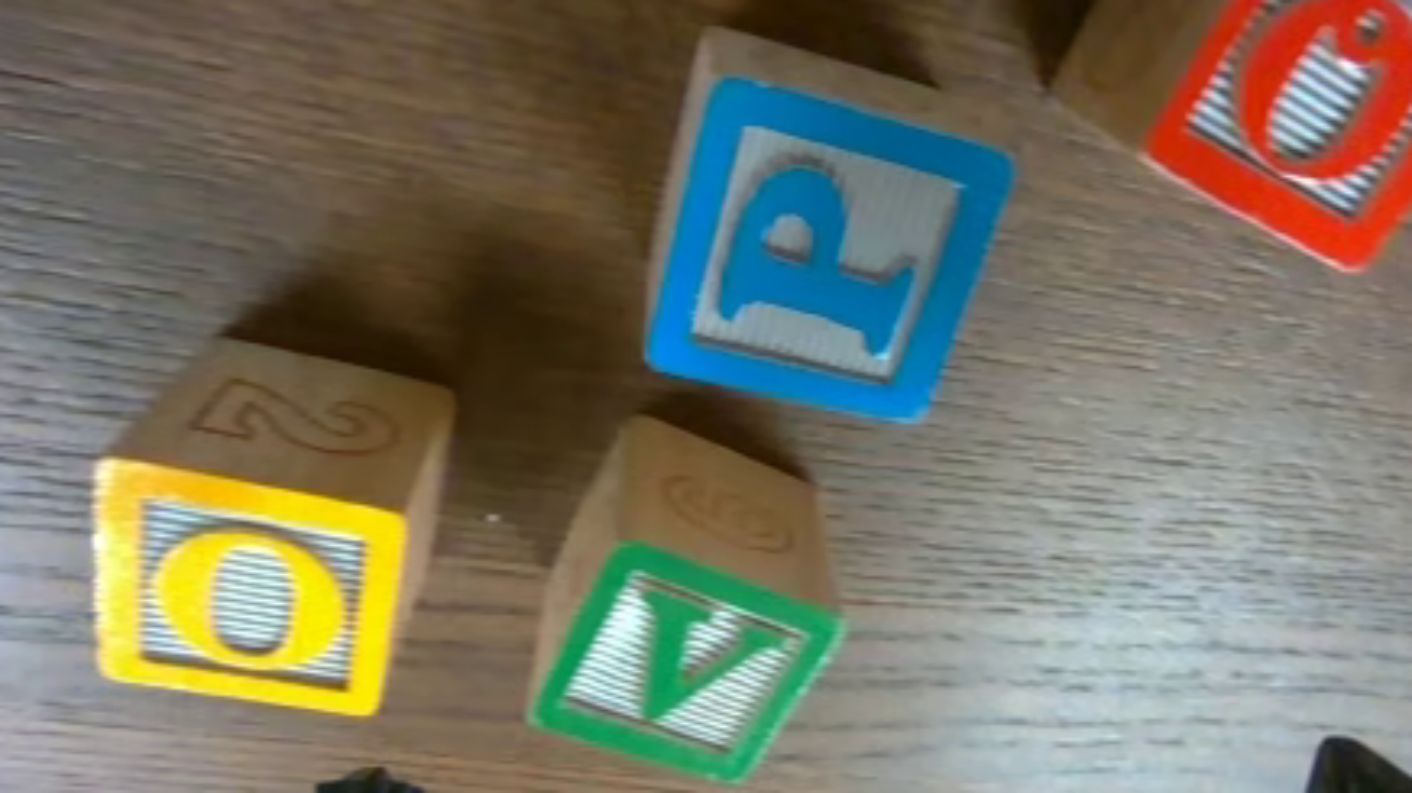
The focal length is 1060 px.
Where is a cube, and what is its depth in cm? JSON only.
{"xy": [267, 483], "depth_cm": 10.9}
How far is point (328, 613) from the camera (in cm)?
11.7
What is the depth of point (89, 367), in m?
0.131
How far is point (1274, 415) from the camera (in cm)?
15.5
